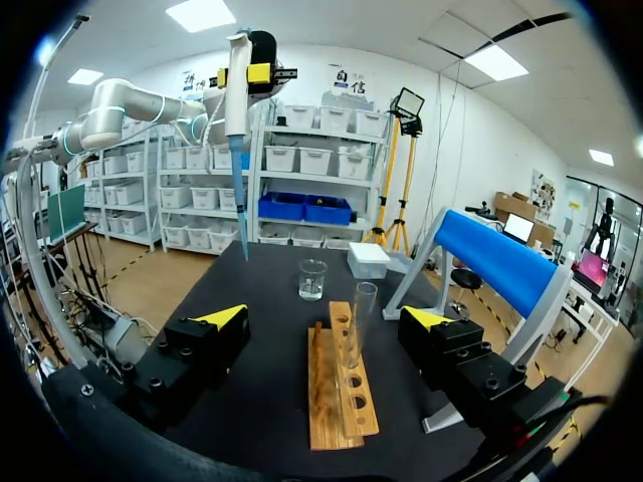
**From the camera's point of view, is pixel 283,200 more than 1m away?
(1) No
(2) Yes**
2

**nearer the camera? pixel 390,318 or pixel 480,281
(1) pixel 480,281
(2) pixel 390,318**
2

**Can you tell how far pixel 448,92 is from the camera?
(1) 2.00m
(2) 7.13m
(3) 3.78m**
1

**Pixel 339,260 and pixel 216,251: which of them is farther from the lens?
(1) pixel 216,251
(2) pixel 339,260**
1

